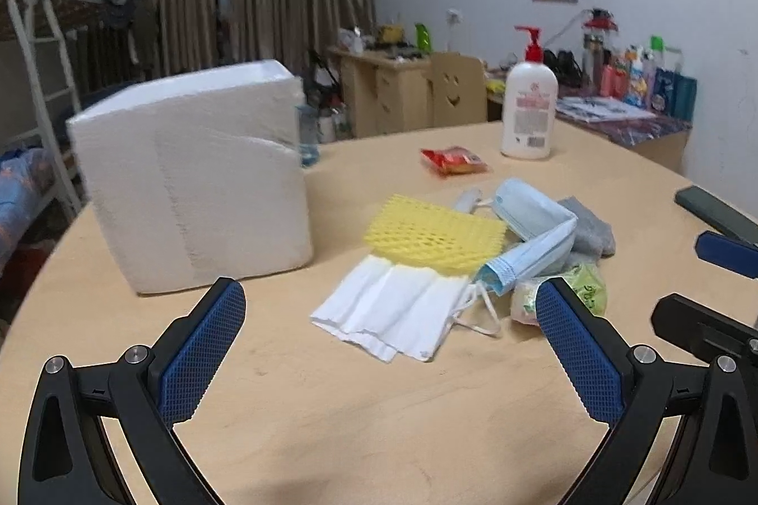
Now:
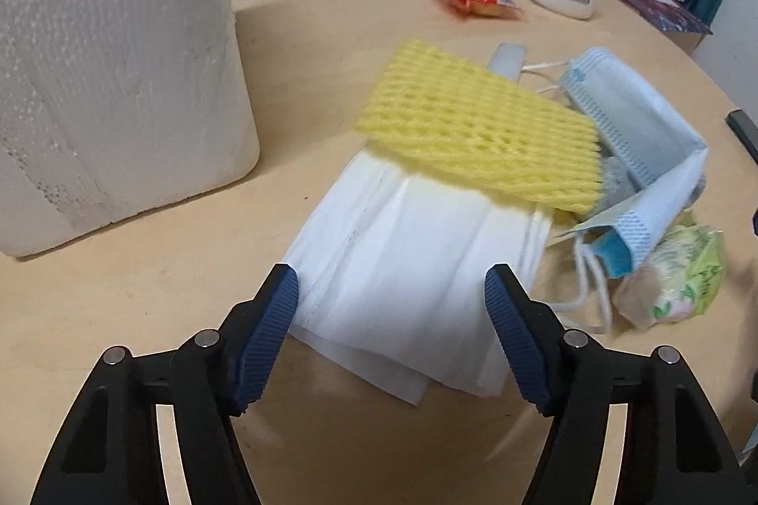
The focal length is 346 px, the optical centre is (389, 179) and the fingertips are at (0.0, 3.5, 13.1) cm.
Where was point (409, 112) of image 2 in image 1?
[389, 231]
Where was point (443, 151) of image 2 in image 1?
[406, 247]
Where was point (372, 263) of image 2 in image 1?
[370, 300]
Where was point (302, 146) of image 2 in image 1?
[337, 252]
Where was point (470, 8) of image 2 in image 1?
[447, 169]
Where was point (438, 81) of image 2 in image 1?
[407, 215]
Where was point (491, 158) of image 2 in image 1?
[431, 248]
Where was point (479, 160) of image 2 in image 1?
[425, 250]
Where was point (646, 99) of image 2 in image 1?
[537, 202]
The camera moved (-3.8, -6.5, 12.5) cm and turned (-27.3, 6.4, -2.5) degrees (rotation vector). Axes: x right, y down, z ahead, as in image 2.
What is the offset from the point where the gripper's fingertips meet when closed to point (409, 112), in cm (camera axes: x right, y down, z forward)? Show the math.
Match in image 1: (389, 231)
Lens distortion: small
Without the rotation = (389, 231) rotated by (27.3, -6.4, 2.5) degrees = (350, 60)
Disparity in x = 350 - 409 = -59 px
Pixels from centre = 350 - 389 = -39 px
Depth = (focal length * move right - pixels from centre * move ahead) / disparity = (346 * (-3.8) - (-39) * 12.5) / (-59) = (-1314.8 - (-487.5)) / (-59) = -827.3 / (-59) = 14.0 cm
Right of the camera = (x - centre x) * depth / focal length = (409 - 389) * 14.0 / 346 = 0.8 cm
Down from the camera = (y - centre y) * depth / focal length = (112 - 179) * 14.0 / 346 = -2.7 cm
Offset = (right, down, depth) - fingertips = (0.8, -2.7, 14.0) - (0.0, 3.5, 13.1) = (0.8, -6.2, 0.9) cm
If I closed now, would that point be between the fingertips? no
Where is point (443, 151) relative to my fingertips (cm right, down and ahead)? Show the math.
Match in image 1: (406, 247)
Lens distortion: small
Without the rotation = (406, 247) rotated by (27.3, -6.4, 2.5) degrees = (367, 78)
Disparity in x = 367 - 443 = -76 px
Pixels from centre = 367 - 389 = -22 px
Depth = (focal length * move right - pixels from centre * move ahead) / disparity = (346 * (-3.8) - (-22) * 12.5) / (-76) = (-1314.8 - (-275)) / (-76) = -1039.8 / (-76) = 13.7 cm
Right of the camera = (x - centre x) * depth / focal length = (443 - 389) * 13.7 / 346 = 2.1 cm
Down from the camera = (y - centre y) * depth / focal length = (151 - 179) * 13.7 / 346 = -1.1 cm
Offset = (right, down, depth) - fingertips = (2.1, -1.1, 13.7) - (0.0, 3.5, 13.1) = (2.1, -4.6, 0.6) cm
If I closed now, would that point be between the fingertips? no
